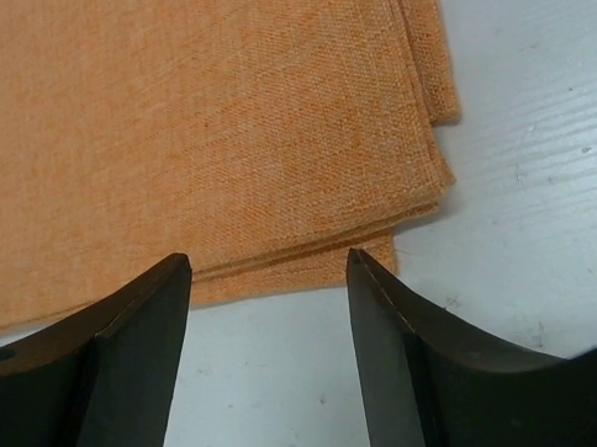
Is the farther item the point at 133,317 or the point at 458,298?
the point at 458,298

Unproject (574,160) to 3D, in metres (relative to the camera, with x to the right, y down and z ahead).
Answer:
(0.096, -0.022, 0.170)

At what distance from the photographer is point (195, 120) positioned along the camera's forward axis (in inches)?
10.26

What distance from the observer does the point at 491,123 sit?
18.5 cm

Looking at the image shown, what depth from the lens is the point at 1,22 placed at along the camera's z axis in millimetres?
375

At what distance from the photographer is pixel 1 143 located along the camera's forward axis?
14.78 inches

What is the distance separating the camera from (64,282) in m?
0.32

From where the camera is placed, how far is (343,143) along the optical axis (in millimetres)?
205

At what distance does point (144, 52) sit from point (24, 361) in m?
0.25

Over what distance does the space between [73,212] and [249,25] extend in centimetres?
17.5

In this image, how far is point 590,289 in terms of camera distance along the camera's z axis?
0.542 ft

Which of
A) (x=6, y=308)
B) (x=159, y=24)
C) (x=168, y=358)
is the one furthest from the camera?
(x=6, y=308)

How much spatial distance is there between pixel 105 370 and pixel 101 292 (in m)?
0.23

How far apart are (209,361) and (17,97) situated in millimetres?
262

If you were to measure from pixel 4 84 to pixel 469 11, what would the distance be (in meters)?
0.35

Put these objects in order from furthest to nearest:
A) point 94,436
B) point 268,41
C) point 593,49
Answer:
point 268,41, point 593,49, point 94,436

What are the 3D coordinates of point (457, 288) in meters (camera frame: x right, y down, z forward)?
(0.060, 0.025, 0.189)

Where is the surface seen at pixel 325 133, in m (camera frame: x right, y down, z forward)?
(0.011, -0.039, 0.212)

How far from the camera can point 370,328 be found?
0.377 feet

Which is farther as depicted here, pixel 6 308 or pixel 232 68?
pixel 6 308

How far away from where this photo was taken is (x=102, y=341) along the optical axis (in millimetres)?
82

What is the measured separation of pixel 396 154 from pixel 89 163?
21.5 cm

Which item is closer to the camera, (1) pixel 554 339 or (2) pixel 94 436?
(2) pixel 94 436
